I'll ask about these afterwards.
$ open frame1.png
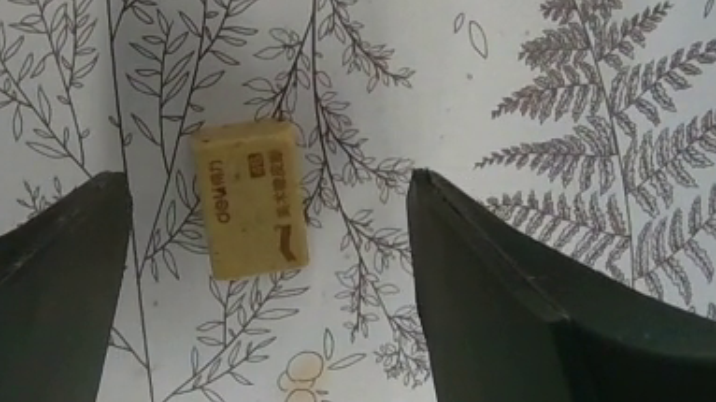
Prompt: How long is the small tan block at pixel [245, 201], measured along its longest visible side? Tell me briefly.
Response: Somewhere around 3.3 cm.

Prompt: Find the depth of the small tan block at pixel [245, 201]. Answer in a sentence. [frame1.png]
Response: The depth is 15.7 cm.

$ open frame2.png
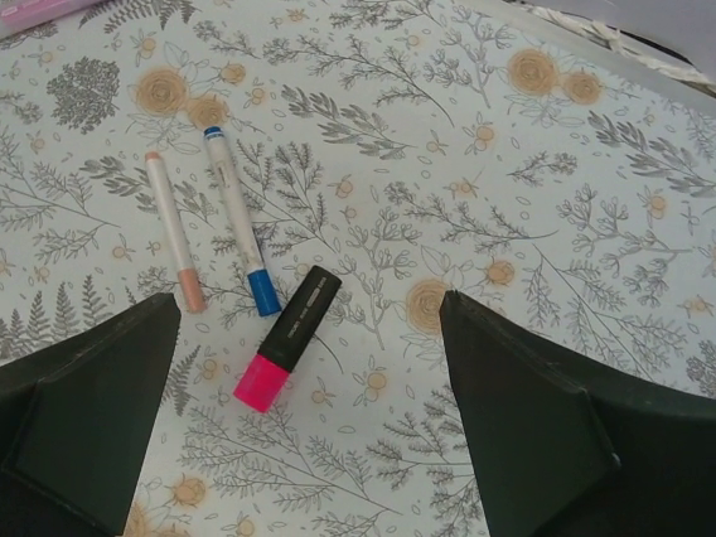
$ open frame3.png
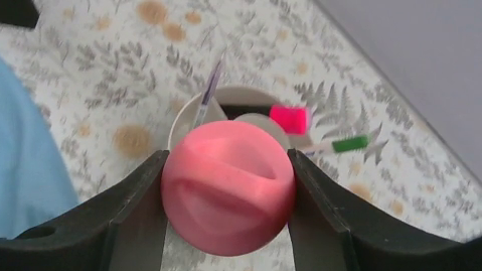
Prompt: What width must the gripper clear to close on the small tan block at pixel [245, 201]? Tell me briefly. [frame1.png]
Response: Looks like 2.1 cm.

